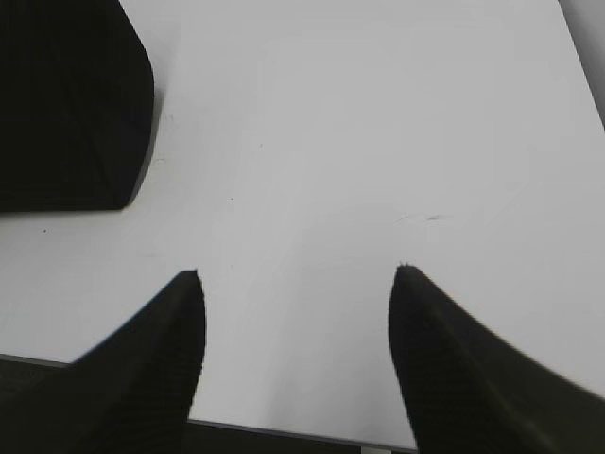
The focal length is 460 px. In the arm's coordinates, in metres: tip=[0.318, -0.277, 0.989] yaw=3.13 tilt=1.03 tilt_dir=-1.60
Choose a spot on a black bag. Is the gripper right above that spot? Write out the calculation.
Black bag: at (66, 105)
Spot straight below the gripper: (289, 441)
Offset right in the image ≈ -0.154 m
Offset up in the image ≈ 0.198 m
Image right, in the arm's axes = (cos(yaw), sin(yaw)) = (cos(3.13), sin(3.13)) = (-1.000, 0.012)
Image up, in the arm's axes = (-sin(yaw), cos(yaw)) = (-0.012, -1.000)
Move = offset right * image right + offset up * image up = -0.154 * (-1.000, 0.012) + 0.198 * (-0.012, -1.000) = (0.152, -0.200) m
Target = tip + move = (0.318, -0.277) + (0.152, -0.200) = (0.470, -0.477) m
Length of the move = sqrt(0.152^2 + (-0.200)^2) = 0.251 m
Lined up (within 0.02 m)? 0.251 >= 0.02, so no
